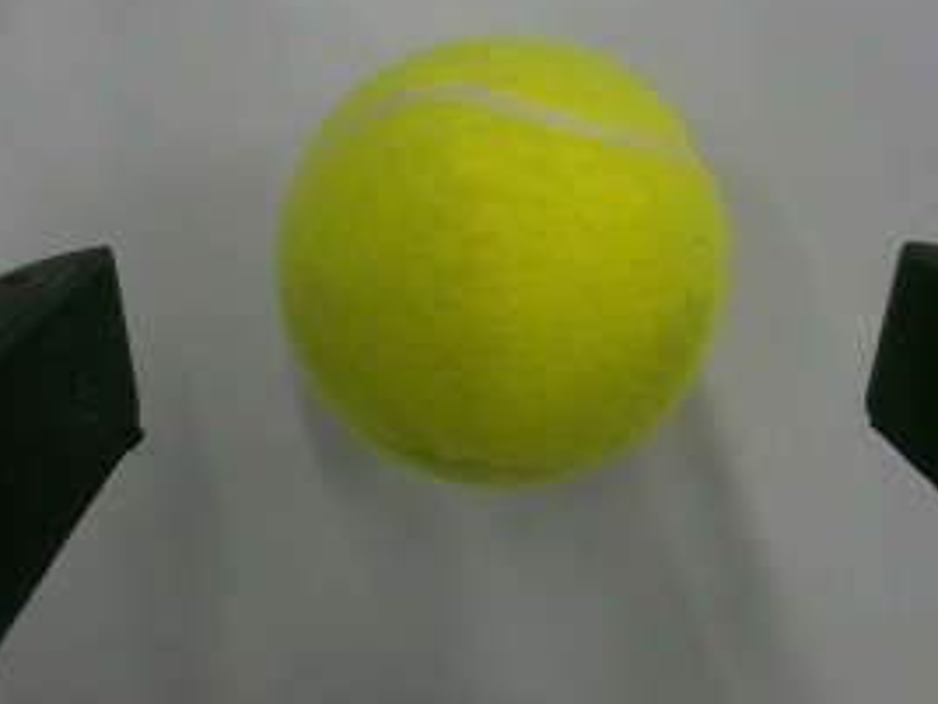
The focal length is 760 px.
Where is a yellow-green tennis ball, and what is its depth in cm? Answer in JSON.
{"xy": [502, 250], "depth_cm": 8.7}
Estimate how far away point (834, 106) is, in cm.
15.3
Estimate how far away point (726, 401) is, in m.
0.147
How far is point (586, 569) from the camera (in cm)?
14.5
